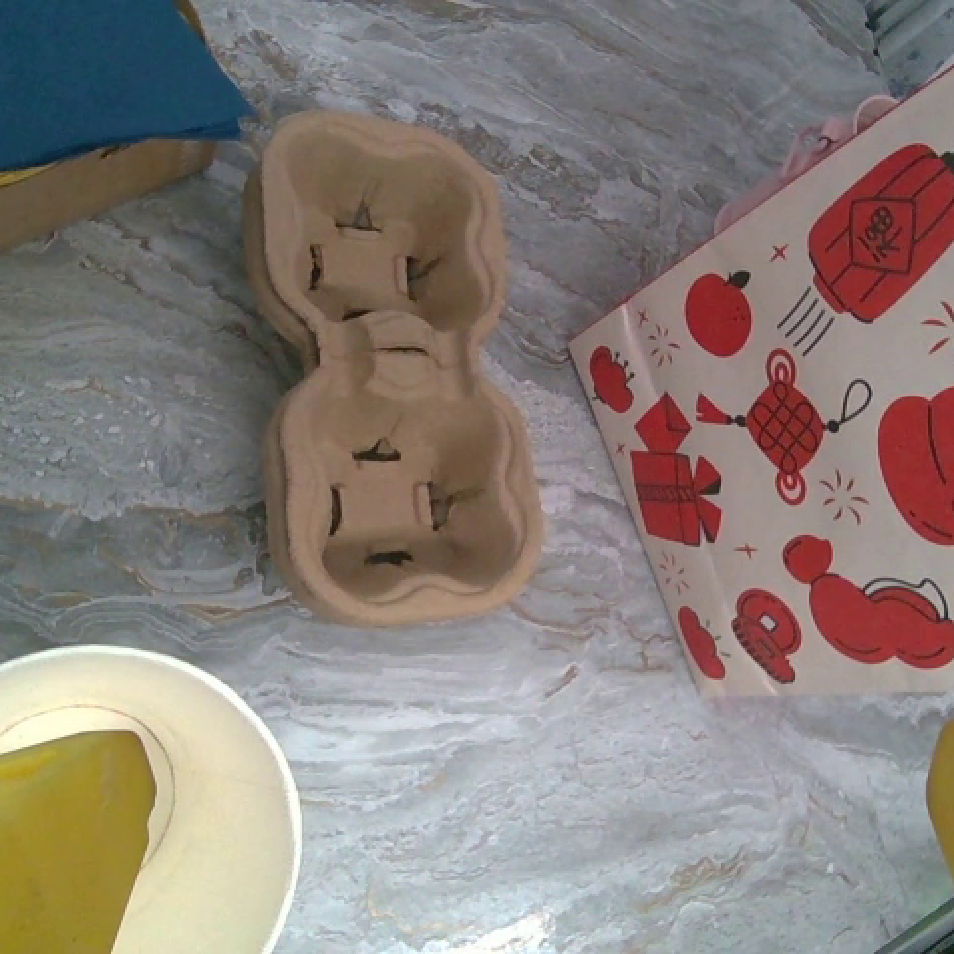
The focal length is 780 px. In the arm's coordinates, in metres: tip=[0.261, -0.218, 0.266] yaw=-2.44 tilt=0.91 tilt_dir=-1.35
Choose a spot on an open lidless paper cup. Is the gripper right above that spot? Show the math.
Open lidless paper cup: pixel (179, 778)
Spot straight below the gripper: (303, 755)
Gap right in the image ≈ -0.013 m
Gap up in the image ≈ -0.010 m
Image right, in the arm's axes = (cos(yaw), sin(yaw)) = (cos(-2.44), sin(-2.44)) = (-0.764, -0.645)
Image up, in the arm's axes = (-sin(yaw), cos(yaw)) = (0.645, -0.764)
Move = gap right * image right + gap up * image up = -0.013 * (-0.764, -0.645) + (-0.010) * (0.645, -0.764) = (0.003, 0.016) m
New position = tip + move = (0.261, -0.218) + (0.003, 0.016) = (0.264, -0.202) m
Distance to move = sqrt(0.003^2 + 0.016^2) = 0.016 m
Lined up (within 0.02 m)? 0.016 < 0.02, so yes
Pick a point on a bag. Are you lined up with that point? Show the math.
Bag: pixel (913, 398)
Spot straight below the gripper: (303, 755)
Gap right in the image ≈ 0.195 m
Gap up in the image ≈ 0.119 m
Image right, in the arm's axes = (cos(yaw), sin(yaw)) = (cos(-2.44), sin(-2.44)) = (-0.764, -0.645)
Image up, in the arm's axes = (-sin(yaw), cos(yaw)) = (0.645, -0.764)
Move = gap right * image right + gap up * image up = 0.195 * (-0.764, -0.645) + 0.119 * (0.645, -0.764) = (-0.072, -0.217) m
New position = tip + move = (0.261, -0.218) + (-0.072, -0.217) = (0.189, -0.435) m
Distance to move = sqrt((-0.072)^2 + (-0.217)^2) = 0.229 m
Lined up (within 0.02 m)? 0.229 >= 0.02, so no
